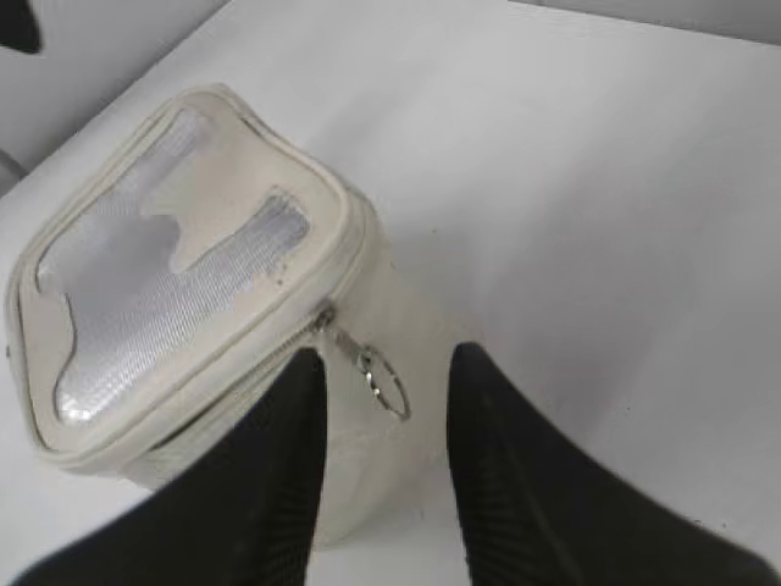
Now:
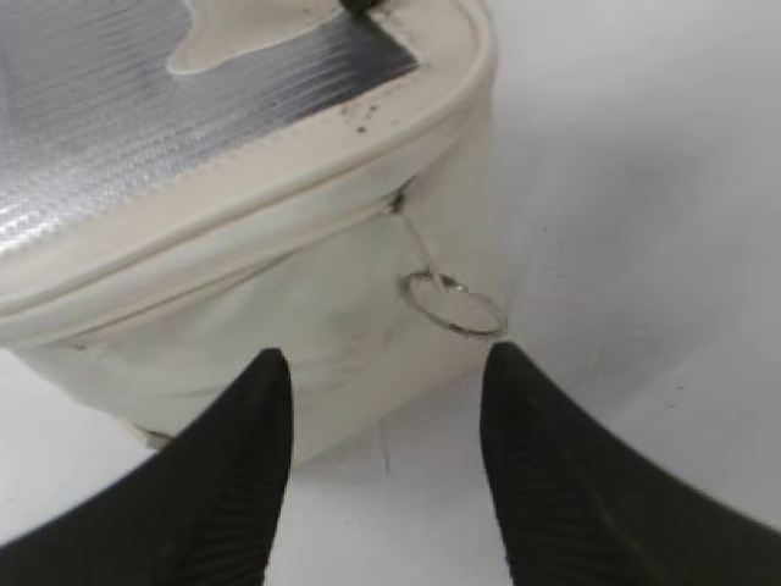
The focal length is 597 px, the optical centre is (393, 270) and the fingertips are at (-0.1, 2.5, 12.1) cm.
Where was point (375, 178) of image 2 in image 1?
[292, 310]
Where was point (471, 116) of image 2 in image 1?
[360, 252]
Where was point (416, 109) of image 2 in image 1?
[308, 260]
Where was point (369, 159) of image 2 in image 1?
[284, 299]
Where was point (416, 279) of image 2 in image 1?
[367, 364]
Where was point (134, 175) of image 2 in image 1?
[171, 336]
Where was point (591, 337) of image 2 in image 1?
[552, 375]
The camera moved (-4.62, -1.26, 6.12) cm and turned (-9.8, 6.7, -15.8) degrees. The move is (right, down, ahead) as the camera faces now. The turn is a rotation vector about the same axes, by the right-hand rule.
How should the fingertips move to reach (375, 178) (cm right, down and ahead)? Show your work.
In image 1: (292, 310)
Lens distortion: small
Without the rotation = (292, 310) rotated by (9.8, -6.7, 15.8) degrees = (225, 168)
Shift in x = 225 - 375 = -150 px
Pixels from centre = 225 - 393 = -168 px
Depth = (focal length * move right - pixels from centre * move ahead) / shift = (597 * (-4.62) - (-168) * 6.12) / (-150) = (-2758.14 - (-1028.16)) / (-150) = -1729.98 / (-150) = 11.5 cm
Right of the camera = (x - centre x) * depth / focal length = (375 - 393) * 11.5 / 597 = -0.3 cm
Down from the camera = (y - centre y) * depth / focal length = (178 - 270) * 11.5 / 597 = -1.8 cm
From the fingertips = (right, down, depth) - fingertips = (-0.3, -1.8, 11.5) - (-0.1, 2.5, 12.1) = (-0.2, -4.3, -0.6) cm
Would closing now pinch that exact spot? no
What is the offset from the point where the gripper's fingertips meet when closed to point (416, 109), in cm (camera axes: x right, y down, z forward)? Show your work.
In image 1: (308, 260)
Lens distortion: small
Without the rotation = (308, 260) rotated by (9.8, -6.7, 15.8) degrees = (254, 122)
Shift in x = 254 - 416 = -162 px
Pixels from centre = 254 - 393 = -139 px
Depth = (focal length * move right - pixels from centre * move ahead) / shift = (597 * (-4.62) - (-139) * 6.12) / (-162) = (-2758.14 - (-850.68)) / (-162) = -1907.46 / (-162) = 11.8 cm
Right of the camera = (x - centre x) * depth / focal length = (416 - 393) * 11.8 / 597 = 0.5 cm
Down from the camera = (y - centre y) * depth / focal length = (109 - 270) * 11.8 / 597 = -3.2 cm
From the fingertips = (right, down, depth) - fingertips = (0.5, -3.2, 11.8) - (-0.1, 2.5, 12.1) = (0.6, -5.7, -0.3) cm
Would closing now pinch that exact spot? no
